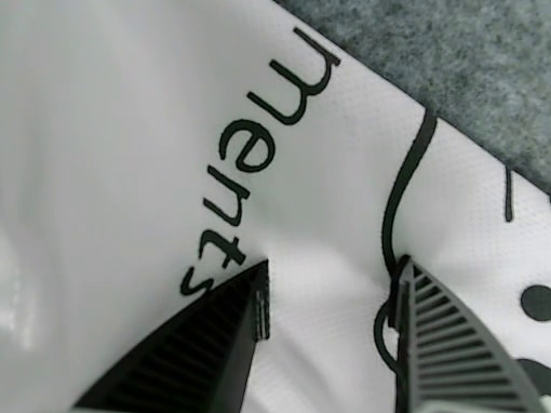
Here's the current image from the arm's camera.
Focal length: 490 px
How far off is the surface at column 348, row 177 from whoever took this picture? 136 mm
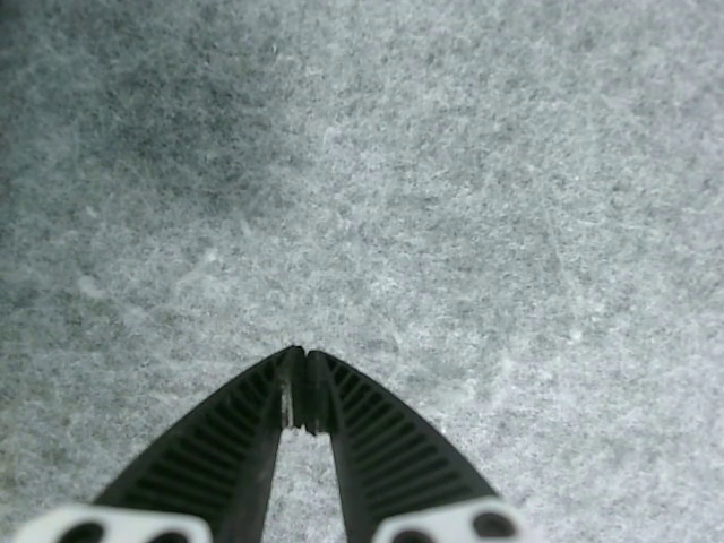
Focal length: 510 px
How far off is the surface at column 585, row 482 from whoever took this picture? 181 mm
